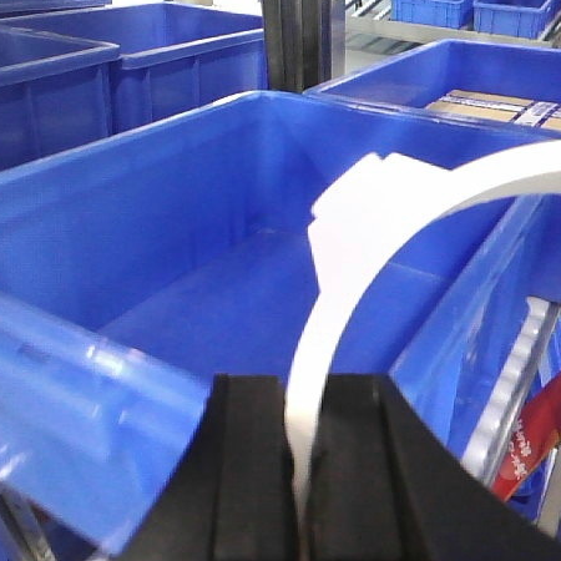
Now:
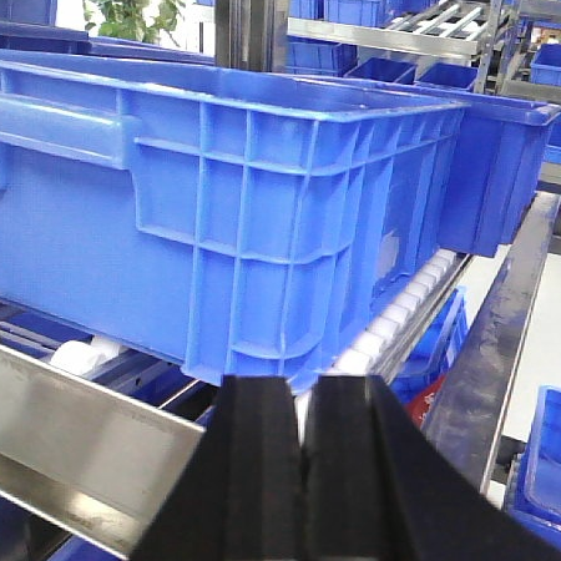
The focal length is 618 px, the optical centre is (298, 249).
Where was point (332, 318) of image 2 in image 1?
hidden
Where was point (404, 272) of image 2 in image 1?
[485, 373]
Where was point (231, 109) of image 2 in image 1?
hidden
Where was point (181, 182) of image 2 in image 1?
hidden
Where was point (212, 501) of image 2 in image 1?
on the gripper
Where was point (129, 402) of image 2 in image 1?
out of view
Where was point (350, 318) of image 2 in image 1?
hidden
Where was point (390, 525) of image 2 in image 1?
on the gripper
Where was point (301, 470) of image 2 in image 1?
on the gripper
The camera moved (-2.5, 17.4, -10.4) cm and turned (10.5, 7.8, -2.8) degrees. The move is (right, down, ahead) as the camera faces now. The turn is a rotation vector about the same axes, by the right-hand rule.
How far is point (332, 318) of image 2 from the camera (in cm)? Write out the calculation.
Match in image 1: hidden, so can't triangulate
Depth ≈ 40.5 cm
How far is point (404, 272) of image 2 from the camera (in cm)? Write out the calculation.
Match in image 1: (485, 373)
Lens distortion: small
Without the rotation = (485, 373) rotated by (-10.5, -7.8, 2.8) degrees = (395, 498)
Shift in y = 498 - 272 = 226 px
Pixels from centre = 498 - 249 = 249 px
Depth = (focal length × move down - pixels from centre × move ahead) / shift = (618 × 17.4 - 249 × (-10.4)) / 226 = (10753.2 - (-2589.6)) / 226 = 13342.8 / 226 = 59.0 cm
